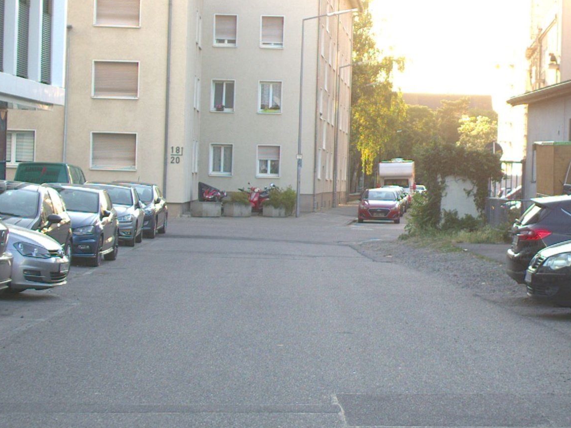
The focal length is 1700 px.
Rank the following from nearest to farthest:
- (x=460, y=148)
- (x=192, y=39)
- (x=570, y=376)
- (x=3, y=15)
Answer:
(x=570, y=376), (x=3, y=15), (x=460, y=148), (x=192, y=39)

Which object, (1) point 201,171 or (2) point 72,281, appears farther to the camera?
(1) point 201,171

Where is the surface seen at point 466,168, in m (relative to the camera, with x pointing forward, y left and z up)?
(47.69, -5.07, 1.27)

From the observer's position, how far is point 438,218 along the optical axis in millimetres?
47973

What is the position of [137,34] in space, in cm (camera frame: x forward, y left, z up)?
(6576, 571, 690)

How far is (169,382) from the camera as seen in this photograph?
13.0 meters

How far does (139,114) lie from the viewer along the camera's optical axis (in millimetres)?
65850

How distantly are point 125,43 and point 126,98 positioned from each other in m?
2.11

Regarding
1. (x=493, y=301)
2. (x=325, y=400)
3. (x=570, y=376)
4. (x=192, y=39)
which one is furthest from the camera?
(x=192, y=39)

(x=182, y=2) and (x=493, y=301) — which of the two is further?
(x=182, y=2)

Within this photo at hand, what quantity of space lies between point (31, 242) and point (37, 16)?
23.3 meters

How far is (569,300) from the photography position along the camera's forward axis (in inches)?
765

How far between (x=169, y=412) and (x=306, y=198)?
205 feet

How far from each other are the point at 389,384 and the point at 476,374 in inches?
42.1

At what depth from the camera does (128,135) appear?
66160 millimetres

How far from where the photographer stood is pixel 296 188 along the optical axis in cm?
7146

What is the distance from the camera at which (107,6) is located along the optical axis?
2590 inches

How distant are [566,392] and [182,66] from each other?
5413 centimetres

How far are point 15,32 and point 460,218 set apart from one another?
13774 millimetres

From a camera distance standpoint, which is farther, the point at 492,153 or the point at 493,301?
the point at 492,153

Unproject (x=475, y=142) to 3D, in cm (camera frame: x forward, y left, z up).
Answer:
(4764, -535, 201)

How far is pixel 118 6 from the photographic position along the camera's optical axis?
217 feet

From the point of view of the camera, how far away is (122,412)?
11.4m
